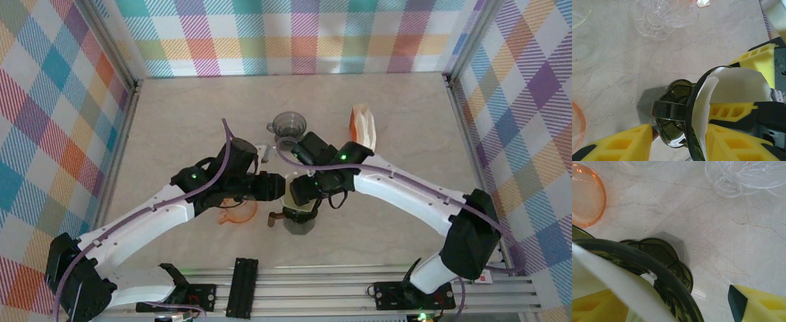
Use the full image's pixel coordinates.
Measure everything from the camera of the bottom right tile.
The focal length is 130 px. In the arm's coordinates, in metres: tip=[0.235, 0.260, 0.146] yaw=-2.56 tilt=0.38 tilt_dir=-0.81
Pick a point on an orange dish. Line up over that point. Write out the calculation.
Orange dish: at (585, 198)
Where the gripper would land: (684, 256)
Gap right in the picture ≈ -0.175 m
Gap up in the picture ≈ 0.103 m
Picture right, in the arm's axes = (cos(yaw), sin(yaw)) = (cos(-2.56), sin(-2.56)) = (-0.836, -0.549)
Picture up, in the arm's axes = (-sin(yaw), cos(yaw)) = (0.549, -0.836)
Move = gap right × picture right + gap up × picture up = -0.175 × (-0.836, -0.549) + 0.103 × (0.549, -0.836) = (0.203, 0.010) m
Goal = tip + move = (0.235, 0.260) + (0.203, 0.010) = (0.438, 0.270) m
Distance to move = √(0.203² + 0.010²) = 0.203 m
Lined up already (within 0.02 m)? 0.203 ≥ 0.02, so no
